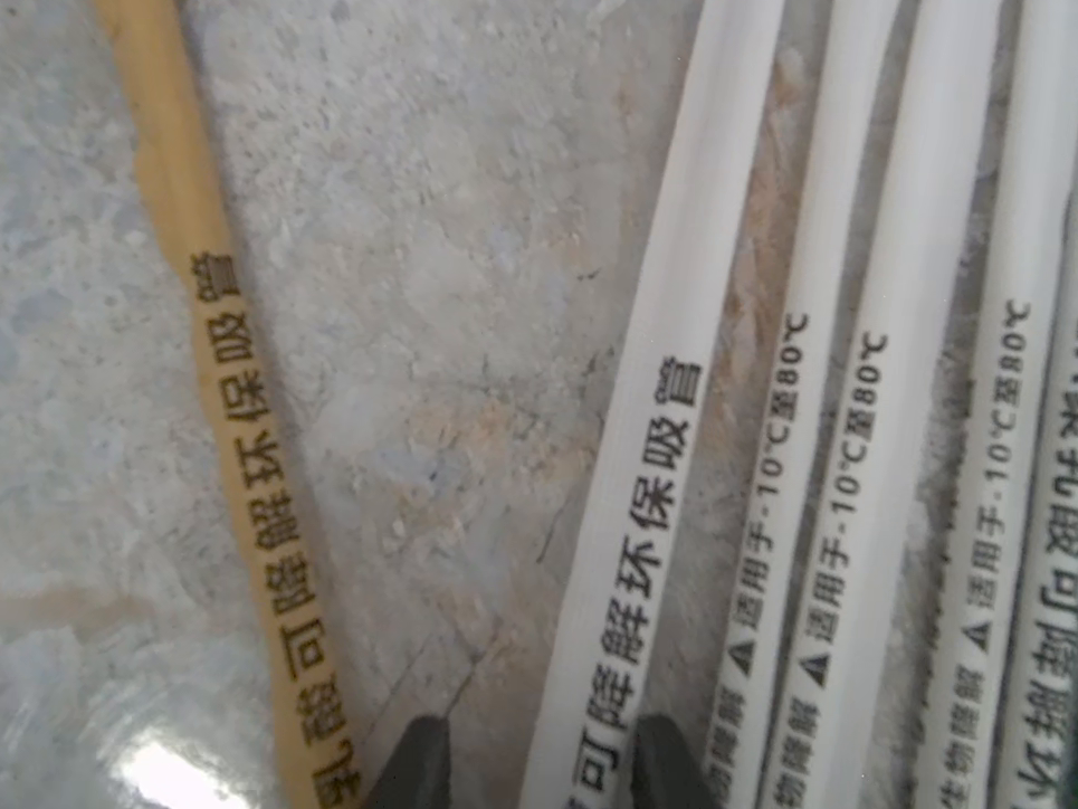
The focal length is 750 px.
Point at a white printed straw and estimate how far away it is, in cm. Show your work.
Location: (694, 286)
Edge pixels: (613, 389), (701, 409)
Size in pixels = sqrt((701 - 613)**2 + (409 - 389)**2) = 90 px
Actual size ~ 1.2 cm
Distance from the camera = focal length * actual size / size in pixels = 750 * 1.2 / 90 = 10.0 cm
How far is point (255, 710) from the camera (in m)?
0.098
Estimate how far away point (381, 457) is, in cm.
10.3
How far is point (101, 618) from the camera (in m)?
0.098
